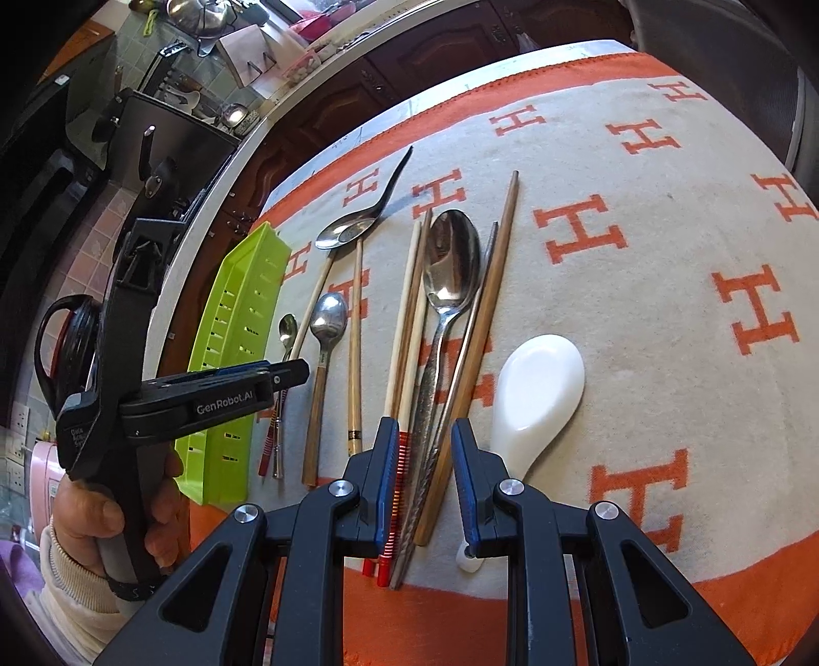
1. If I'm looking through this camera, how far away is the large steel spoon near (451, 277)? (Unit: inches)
From where the picture was taken, the large steel spoon near (451, 277) is about 6.8 in away.
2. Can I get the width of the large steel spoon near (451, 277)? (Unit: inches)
The breadth of the large steel spoon near (451, 277) is about 1.3 in.
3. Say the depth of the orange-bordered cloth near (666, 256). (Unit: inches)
In this image, the depth of the orange-bordered cloth near (666, 256) is roughly 4.9 in.
